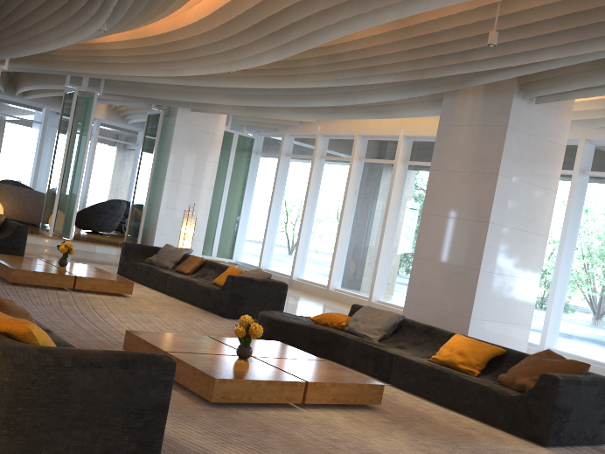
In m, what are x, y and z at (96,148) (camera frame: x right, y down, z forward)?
(-6.43, -2.45, 24.55)

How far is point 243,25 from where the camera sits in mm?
10183

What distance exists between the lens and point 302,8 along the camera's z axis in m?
8.77

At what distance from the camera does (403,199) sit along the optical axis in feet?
49.6

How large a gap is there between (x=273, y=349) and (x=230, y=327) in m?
2.46

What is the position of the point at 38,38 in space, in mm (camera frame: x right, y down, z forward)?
(-4424, -3153, 13292)

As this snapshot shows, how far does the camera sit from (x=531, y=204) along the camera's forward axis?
10268 mm

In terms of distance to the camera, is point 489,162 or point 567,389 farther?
point 489,162

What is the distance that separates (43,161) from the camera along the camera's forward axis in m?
23.7

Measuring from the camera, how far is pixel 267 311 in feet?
29.8

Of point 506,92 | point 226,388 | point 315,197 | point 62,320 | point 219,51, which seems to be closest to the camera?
point 226,388

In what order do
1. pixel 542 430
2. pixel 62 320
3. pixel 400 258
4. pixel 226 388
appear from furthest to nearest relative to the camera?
pixel 400 258 → pixel 62 320 → pixel 542 430 → pixel 226 388

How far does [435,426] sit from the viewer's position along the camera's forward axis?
6.08 m

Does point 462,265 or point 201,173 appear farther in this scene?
point 201,173

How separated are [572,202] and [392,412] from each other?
21.9 ft

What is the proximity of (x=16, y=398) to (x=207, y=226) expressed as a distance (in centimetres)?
1545

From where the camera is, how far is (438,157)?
10.7 metres

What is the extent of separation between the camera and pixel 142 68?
45.2 feet

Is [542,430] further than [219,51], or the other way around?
[219,51]

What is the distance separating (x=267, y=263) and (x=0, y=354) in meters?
15.1

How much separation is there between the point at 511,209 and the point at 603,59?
7.95 feet

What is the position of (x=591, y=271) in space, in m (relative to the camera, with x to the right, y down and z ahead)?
(4.35, 0.67, 11.52)

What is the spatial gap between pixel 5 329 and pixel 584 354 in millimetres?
9569
